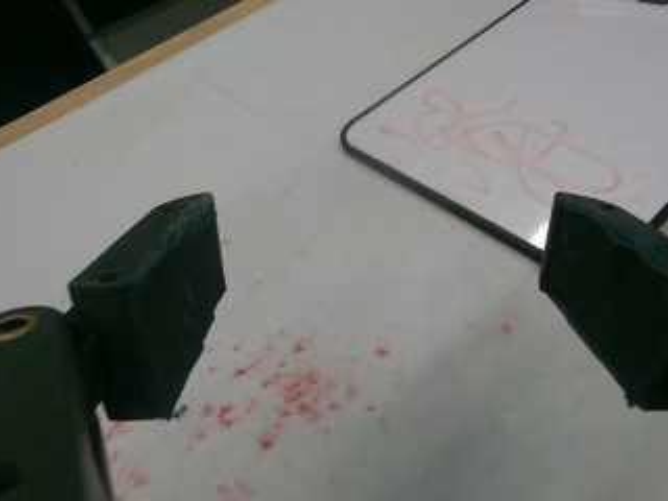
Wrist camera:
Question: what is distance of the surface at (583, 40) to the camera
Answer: roughly 25.3 cm

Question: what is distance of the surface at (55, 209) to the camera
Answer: roughly 28.4 cm

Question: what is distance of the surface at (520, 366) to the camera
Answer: roughly 14.8 cm

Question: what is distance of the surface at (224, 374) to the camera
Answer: roughly 17.7 cm

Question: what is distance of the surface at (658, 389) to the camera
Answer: roughly 7.6 cm

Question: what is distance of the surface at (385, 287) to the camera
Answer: roughly 18.4 cm

